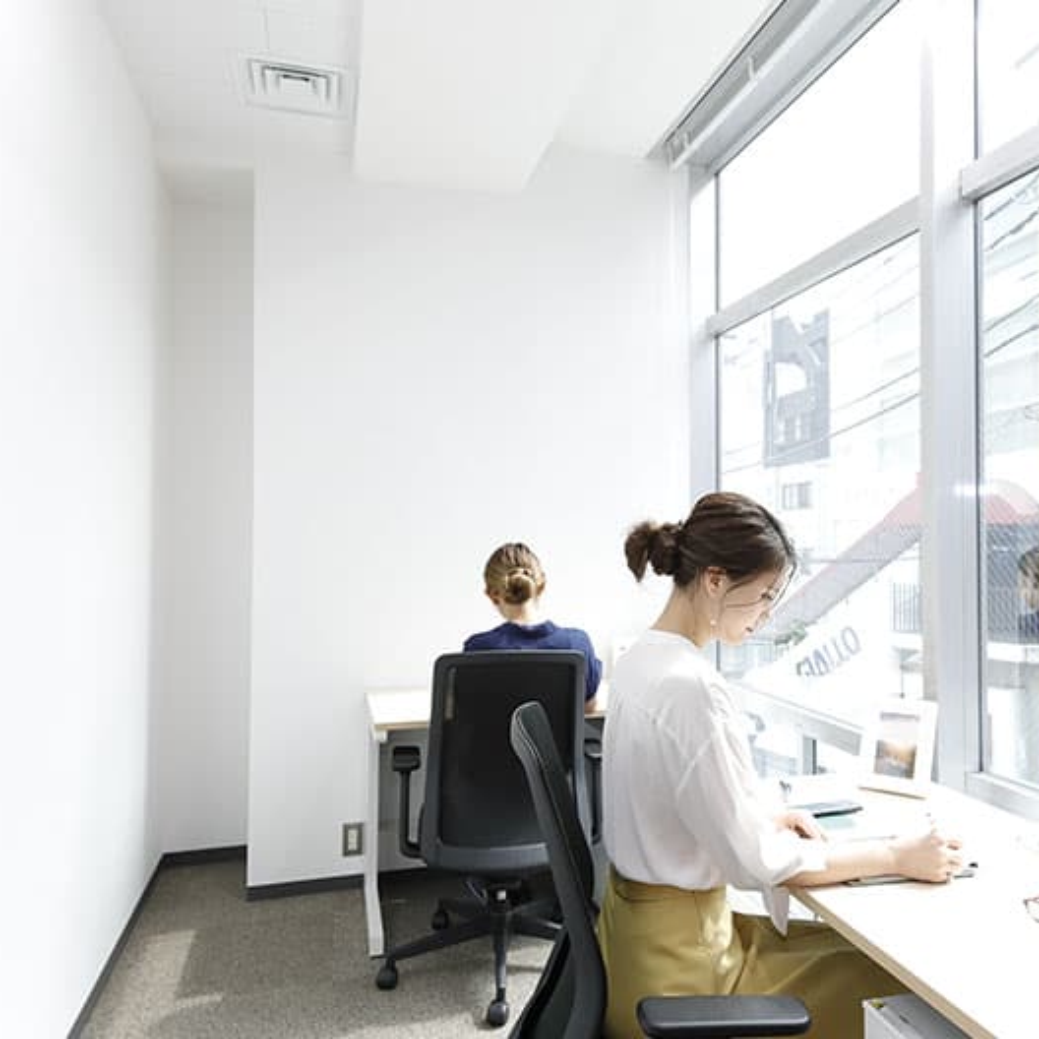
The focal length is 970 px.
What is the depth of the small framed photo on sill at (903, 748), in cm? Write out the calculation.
Opposite edges: (903, 699), (903, 794)
Real span ~ 21.7 cm
Apparent span = 794 - 699 = 95 px
Distance = focal length * real span / apparent span = 970 * 21.7 / 95 = 221.6 cm
